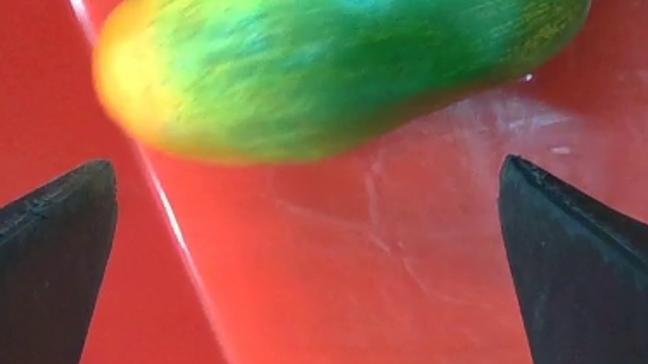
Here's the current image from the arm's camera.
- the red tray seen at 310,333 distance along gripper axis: 1.1cm
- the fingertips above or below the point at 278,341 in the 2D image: above
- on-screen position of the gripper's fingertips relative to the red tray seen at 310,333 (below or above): above
